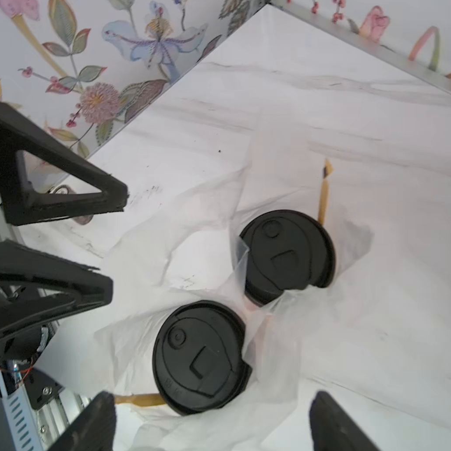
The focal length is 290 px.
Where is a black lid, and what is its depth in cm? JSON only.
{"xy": [201, 370], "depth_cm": 22.7}
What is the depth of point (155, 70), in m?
0.664
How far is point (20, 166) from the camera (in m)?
0.157
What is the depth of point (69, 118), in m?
0.618
